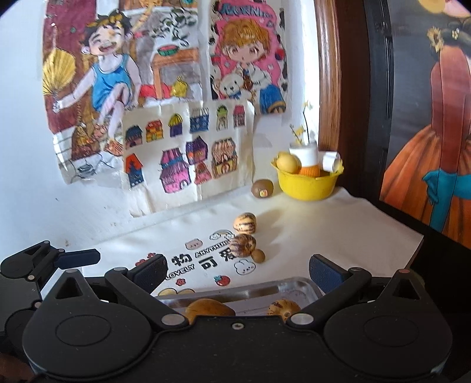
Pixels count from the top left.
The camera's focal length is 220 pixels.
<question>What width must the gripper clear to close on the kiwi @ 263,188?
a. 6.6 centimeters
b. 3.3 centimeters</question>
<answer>a</answer>
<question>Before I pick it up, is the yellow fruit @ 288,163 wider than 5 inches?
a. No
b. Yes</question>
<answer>a</answer>
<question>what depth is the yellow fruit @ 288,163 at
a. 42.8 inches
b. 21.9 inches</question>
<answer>b</answer>
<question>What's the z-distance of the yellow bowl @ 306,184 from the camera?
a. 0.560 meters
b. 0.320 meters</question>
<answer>a</answer>
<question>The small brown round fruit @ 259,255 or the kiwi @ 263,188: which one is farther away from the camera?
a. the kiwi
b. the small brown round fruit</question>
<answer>a</answer>
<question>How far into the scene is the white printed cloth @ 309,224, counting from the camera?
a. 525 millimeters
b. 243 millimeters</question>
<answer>a</answer>
